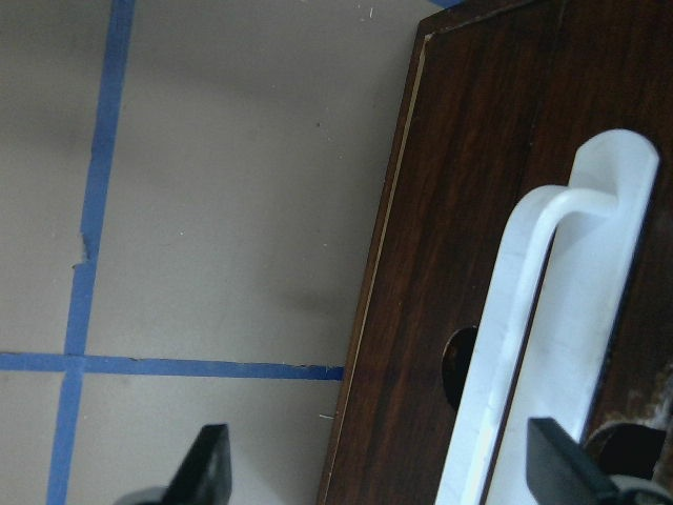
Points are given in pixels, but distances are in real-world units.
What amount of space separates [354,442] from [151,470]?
0.401 ft

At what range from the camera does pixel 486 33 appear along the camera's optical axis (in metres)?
0.23

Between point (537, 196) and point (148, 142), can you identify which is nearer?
point (537, 196)

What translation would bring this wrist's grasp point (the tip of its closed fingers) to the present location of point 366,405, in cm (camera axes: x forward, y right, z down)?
(13.2, 0.3, 3.4)

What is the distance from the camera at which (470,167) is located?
0.23 meters

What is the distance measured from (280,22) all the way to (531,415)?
0.740 feet

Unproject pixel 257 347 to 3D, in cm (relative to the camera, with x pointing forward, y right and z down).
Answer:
(29.8, -5.2, 6.0)

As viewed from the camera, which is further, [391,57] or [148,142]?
[391,57]

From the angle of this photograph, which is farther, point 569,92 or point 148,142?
point 148,142

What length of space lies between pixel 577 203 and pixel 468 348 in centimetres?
9.3

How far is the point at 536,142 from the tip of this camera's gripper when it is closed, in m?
0.13

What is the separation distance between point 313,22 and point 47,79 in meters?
0.14

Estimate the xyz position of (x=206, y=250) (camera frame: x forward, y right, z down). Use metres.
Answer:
(0.273, -0.076, 0.001)

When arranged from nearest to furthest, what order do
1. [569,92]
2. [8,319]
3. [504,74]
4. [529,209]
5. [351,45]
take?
[529,209] → [569,92] → [504,74] → [8,319] → [351,45]

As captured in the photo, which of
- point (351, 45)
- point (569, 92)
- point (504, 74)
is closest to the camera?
point (569, 92)

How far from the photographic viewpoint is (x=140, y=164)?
25.1 cm

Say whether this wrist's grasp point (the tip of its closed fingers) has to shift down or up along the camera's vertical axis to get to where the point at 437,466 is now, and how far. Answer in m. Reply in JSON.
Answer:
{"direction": "down", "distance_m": 0.042}

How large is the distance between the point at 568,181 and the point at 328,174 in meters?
0.14

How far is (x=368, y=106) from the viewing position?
29.2cm

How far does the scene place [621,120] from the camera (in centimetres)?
16.4

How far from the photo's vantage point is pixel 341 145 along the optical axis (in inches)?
11.43

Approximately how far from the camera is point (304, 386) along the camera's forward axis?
316 mm

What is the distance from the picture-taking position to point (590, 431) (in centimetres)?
15.5

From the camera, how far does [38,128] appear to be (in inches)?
9.05

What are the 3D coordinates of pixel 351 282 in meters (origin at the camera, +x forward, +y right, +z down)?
(0.314, 0.006, 0.021)

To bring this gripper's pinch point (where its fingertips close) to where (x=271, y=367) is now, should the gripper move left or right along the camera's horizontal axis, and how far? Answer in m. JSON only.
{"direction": "left", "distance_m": 0.055}

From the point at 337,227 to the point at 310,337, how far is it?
0.237ft
